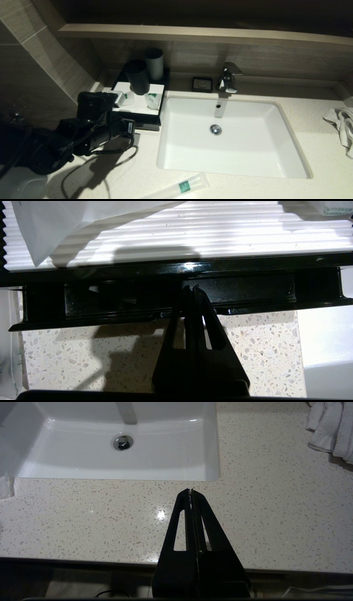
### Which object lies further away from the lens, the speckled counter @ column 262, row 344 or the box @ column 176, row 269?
The speckled counter.

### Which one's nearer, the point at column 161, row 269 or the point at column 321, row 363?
The point at column 161, row 269.

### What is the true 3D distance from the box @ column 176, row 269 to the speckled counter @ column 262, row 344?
12.5 cm.

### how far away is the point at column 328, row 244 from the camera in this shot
10.3 cm.

